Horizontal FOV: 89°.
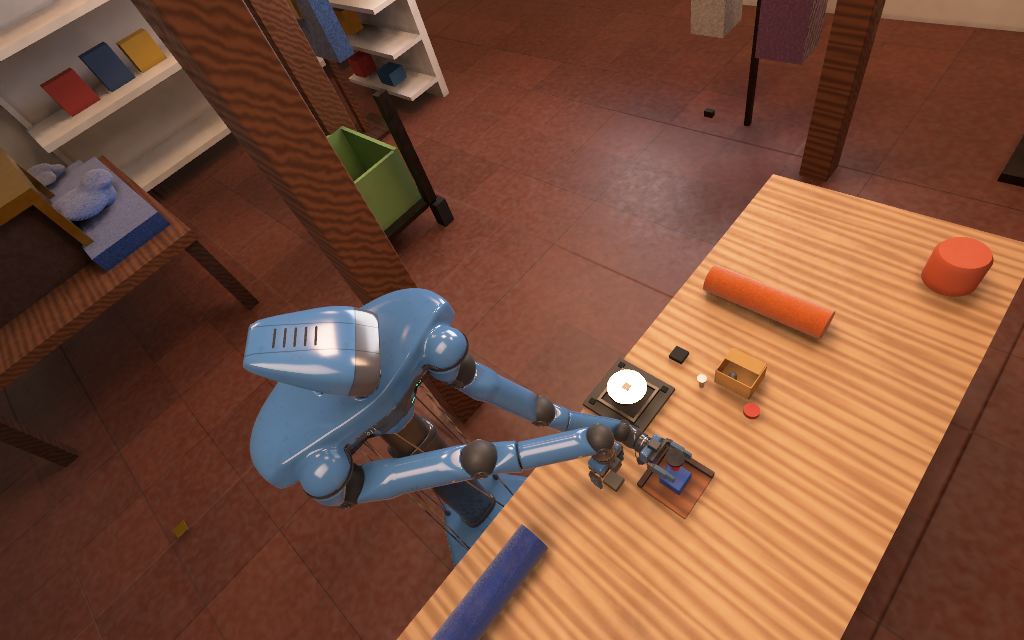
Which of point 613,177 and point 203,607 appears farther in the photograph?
point 613,177

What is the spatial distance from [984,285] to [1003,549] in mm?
1083

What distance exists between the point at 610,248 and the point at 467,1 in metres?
4.872

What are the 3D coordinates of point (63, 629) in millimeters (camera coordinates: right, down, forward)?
(-2512, 1734, 2948)

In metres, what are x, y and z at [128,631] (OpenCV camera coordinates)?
(-2.074, 1.685, 2.846)

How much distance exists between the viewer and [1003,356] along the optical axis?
8.417 feet

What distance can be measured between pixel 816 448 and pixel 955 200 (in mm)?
2398

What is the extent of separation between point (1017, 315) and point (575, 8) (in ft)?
16.531

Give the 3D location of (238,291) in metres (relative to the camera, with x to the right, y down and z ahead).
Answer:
(-2.100, -0.219, 4.040)

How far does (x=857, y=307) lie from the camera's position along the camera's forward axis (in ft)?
6.829

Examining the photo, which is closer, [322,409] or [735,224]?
[322,409]

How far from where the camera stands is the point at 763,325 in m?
2.137

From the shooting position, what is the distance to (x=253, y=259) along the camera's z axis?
179.83 inches

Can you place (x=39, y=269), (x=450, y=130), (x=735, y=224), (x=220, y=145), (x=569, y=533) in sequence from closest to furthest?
(x=569, y=533) < (x=735, y=224) < (x=39, y=269) < (x=450, y=130) < (x=220, y=145)

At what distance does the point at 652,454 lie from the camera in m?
1.742

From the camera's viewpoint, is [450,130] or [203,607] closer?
[203,607]

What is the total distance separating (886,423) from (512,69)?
4.805m

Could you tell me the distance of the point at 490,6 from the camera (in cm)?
643.7

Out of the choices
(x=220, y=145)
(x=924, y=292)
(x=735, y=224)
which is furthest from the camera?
(x=220, y=145)

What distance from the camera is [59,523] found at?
339.5 cm

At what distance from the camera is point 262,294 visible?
4255 millimetres

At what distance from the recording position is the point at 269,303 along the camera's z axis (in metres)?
4.168

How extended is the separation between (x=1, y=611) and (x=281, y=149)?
139.84 inches
